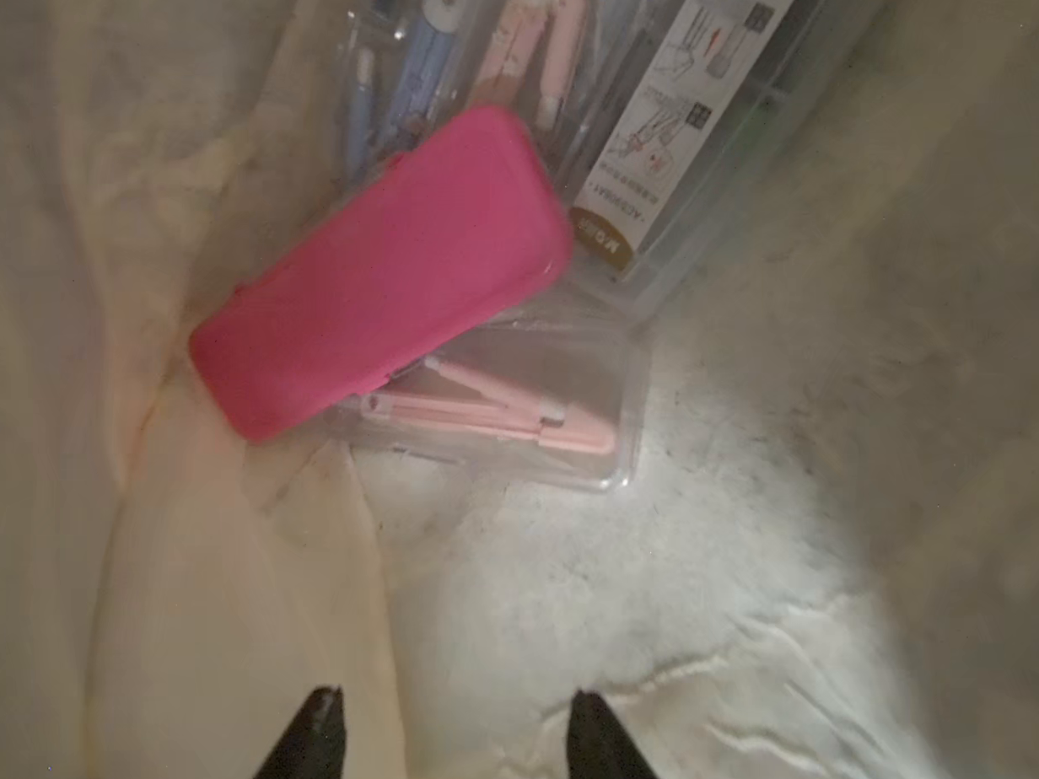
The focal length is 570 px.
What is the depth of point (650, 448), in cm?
17.4
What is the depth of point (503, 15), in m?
0.16
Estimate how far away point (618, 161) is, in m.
0.16
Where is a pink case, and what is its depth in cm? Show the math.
Location: (449, 239)
Edges: (338, 211), (423, 354)
Size in pixels = sqrt((423 - 338)**2 + (354 - 211)**2) = 166 px
Actual size ~ 4.8 cm
Distance from the camera = focal length * actual size / size in pixels = 570 * 4.8 / 166 = 16.5 cm
